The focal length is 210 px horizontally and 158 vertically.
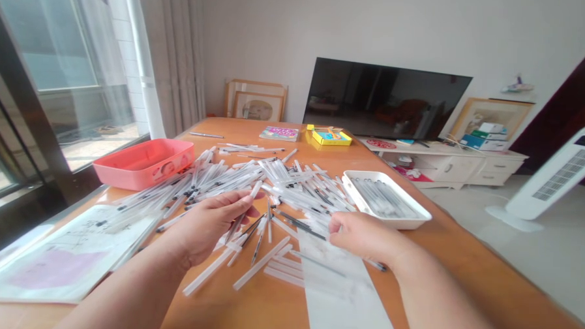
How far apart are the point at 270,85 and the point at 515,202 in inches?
97.52

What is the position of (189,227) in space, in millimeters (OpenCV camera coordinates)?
(-120, 96, 259)

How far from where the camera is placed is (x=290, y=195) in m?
0.497

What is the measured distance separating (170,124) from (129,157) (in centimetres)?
65.3

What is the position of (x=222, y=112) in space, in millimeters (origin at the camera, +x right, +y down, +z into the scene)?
(-631, -624, 1784)

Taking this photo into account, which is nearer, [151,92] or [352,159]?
[352,159]

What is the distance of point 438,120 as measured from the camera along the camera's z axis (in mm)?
2693

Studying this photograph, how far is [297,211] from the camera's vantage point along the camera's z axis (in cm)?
47.6

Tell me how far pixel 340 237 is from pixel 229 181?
0.308 meters

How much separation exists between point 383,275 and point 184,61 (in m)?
1.309

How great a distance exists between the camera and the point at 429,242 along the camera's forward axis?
441mm

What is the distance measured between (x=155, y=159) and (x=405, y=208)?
69.1cm

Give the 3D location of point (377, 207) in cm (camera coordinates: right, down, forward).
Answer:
(17.3, 11.4, 44.9)

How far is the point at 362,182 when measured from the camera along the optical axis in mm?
555

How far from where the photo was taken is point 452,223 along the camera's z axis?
49.8 cm

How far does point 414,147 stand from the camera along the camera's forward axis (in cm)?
190.5

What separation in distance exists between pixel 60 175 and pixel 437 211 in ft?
4.221

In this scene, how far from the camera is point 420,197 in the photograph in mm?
603

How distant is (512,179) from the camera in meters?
2.508
